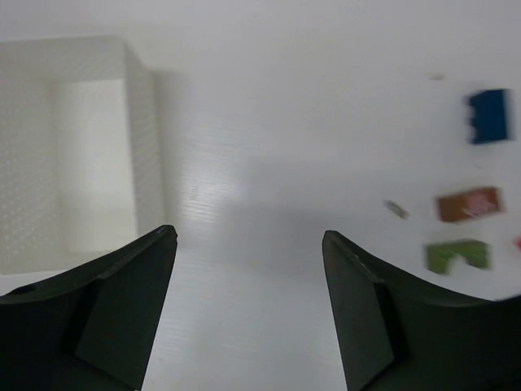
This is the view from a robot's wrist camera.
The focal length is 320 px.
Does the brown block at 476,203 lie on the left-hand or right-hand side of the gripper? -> Right
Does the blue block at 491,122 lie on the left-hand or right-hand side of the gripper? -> Right
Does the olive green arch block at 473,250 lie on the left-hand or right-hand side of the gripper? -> Right
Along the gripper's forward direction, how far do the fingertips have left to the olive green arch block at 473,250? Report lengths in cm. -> Around 10.2 centimeters
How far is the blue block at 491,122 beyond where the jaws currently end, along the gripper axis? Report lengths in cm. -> Around 21.6 centimeters
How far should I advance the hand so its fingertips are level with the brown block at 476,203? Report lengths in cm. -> Around 14.4 centimeters
